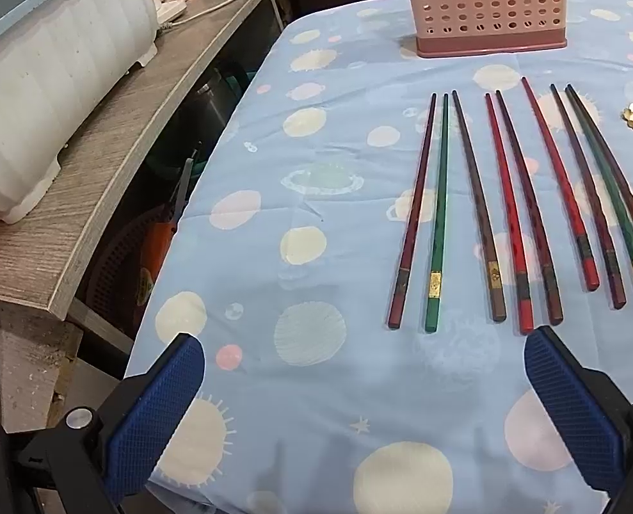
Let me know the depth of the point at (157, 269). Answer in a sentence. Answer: From the viewpoint of this photo, the point at (157, 269) is 496 millimeters away.
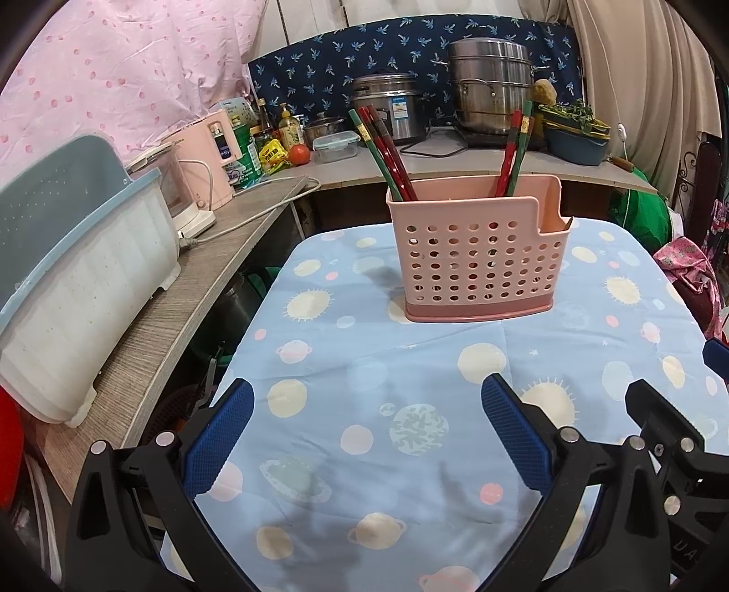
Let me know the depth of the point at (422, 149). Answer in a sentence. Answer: From the viewpoint of this photo, the point at (422, 149) is 775 millimeters away.
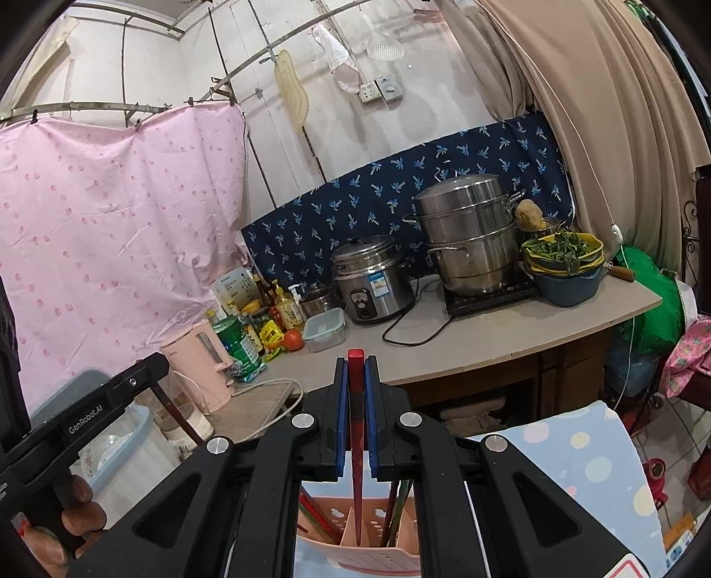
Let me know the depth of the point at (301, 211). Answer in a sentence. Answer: From the viewpoint of this photo, the point at (301, 211) is 1144 millimeters away.
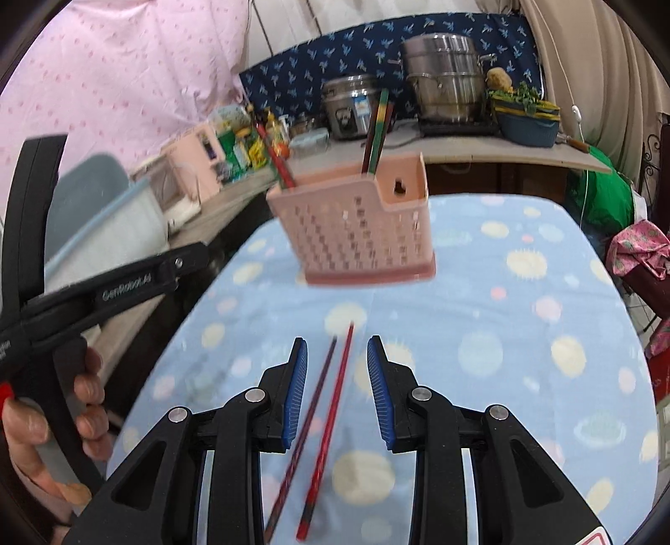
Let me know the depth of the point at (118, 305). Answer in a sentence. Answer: From the viewpoint of this photo, the point at (118, 305) is 87 millimeters away.
